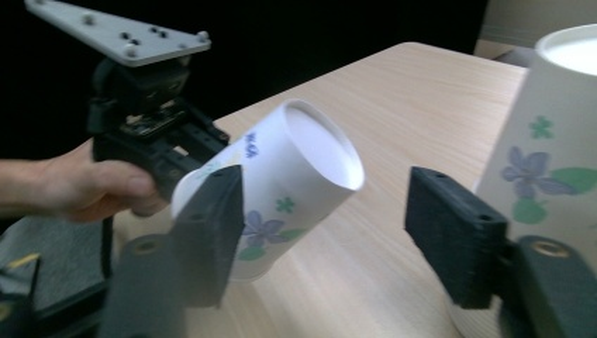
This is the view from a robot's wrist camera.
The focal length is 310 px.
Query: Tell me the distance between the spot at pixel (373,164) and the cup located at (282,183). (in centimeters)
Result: That's roughly 23.7 centimeters.
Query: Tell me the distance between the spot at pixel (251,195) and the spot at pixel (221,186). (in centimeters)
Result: That's roughly 6.2 centimeters.
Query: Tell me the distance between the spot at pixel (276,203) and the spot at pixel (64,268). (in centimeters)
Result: That's roughly 151.7 centimeters.
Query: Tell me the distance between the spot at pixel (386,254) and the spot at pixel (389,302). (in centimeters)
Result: That's roughly 4.2 centimeters.
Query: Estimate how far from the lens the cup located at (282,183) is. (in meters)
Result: About 0.137 meters from the camera.
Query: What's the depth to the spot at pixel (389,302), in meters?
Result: Around 0.229 meters.
